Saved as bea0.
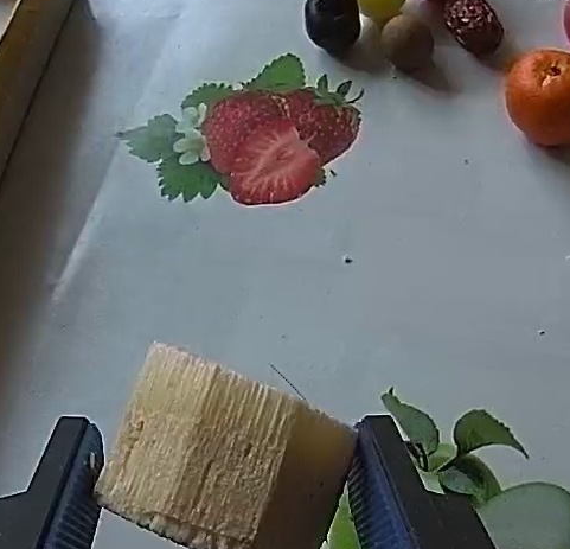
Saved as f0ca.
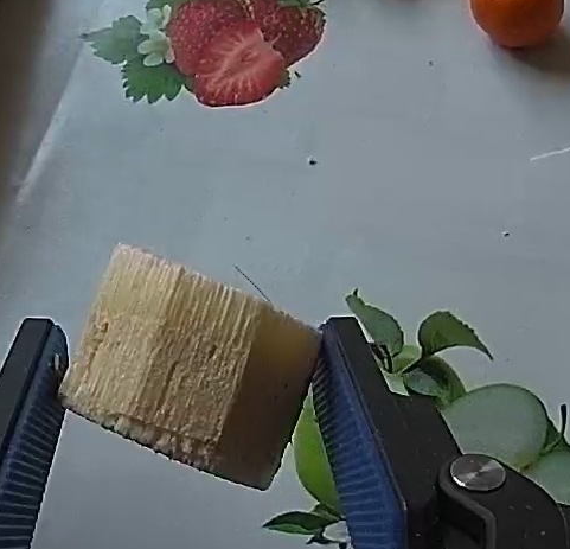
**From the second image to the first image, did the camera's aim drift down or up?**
up

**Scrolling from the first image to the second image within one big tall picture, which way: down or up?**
down

